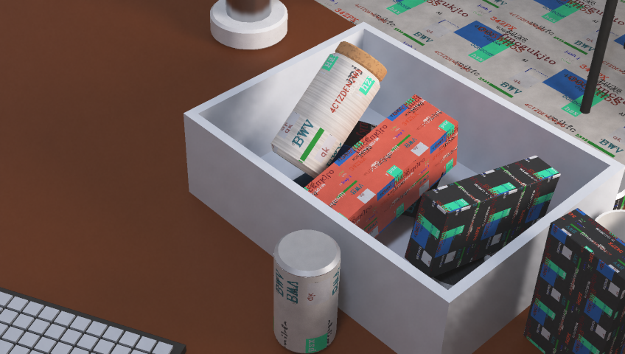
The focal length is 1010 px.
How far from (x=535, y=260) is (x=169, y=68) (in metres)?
0.632

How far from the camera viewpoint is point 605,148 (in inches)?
104.95

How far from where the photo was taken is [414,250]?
3.476 feet

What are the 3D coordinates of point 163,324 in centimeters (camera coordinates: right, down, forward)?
(-15.8, 15.8, 107.3)

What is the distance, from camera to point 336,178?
42.53 inches

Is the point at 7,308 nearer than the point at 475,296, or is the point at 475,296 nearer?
the point at 475,296

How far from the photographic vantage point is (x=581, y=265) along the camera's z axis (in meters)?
0.953

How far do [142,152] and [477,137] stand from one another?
42.6 cm

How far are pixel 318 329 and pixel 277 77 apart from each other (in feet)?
1.150

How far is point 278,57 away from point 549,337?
622 mm

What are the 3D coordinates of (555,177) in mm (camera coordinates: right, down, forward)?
(265, 0, 1096)

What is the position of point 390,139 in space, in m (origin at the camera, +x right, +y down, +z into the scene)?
(0.086, -0.042, 1.107)

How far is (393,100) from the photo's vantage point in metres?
1.331

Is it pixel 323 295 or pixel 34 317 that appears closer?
pixel 323 295

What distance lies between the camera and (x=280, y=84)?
1.243 meters

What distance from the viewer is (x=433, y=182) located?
115.2 cm

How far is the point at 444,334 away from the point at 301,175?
0.356m

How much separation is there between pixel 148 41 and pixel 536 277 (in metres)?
0.706

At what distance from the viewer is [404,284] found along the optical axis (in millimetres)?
985

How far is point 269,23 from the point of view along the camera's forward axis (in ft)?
4.830

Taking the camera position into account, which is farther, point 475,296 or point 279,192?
point 279,192
